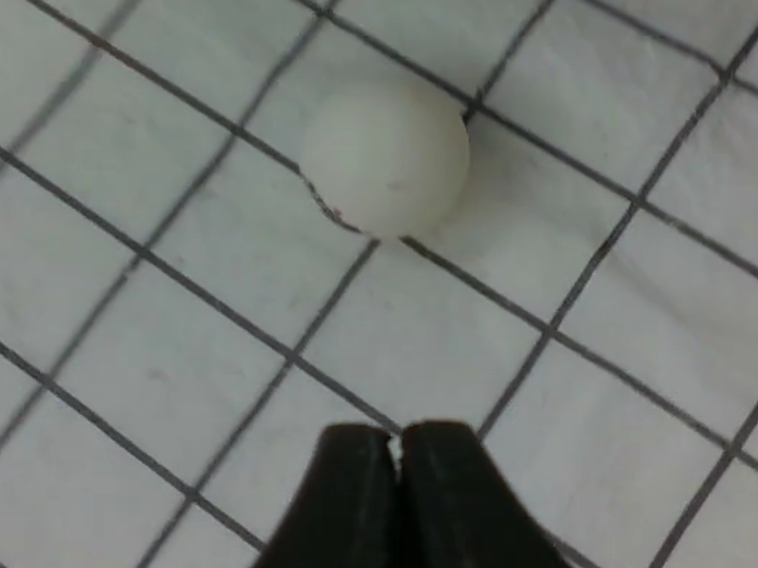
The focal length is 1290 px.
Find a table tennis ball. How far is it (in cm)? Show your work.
Position in the image: (388, 135)
Edges: (301, 159), (468, 159)
Size in the image = 468 - 301 = 167 px
True size ≈ 4.4 cm
Distance = focal length × true size / size in the image = 1290 × 4.4 / 167 = 34.0 cm
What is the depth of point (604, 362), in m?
0.33
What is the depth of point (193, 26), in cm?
38.4
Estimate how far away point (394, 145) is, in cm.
32.9
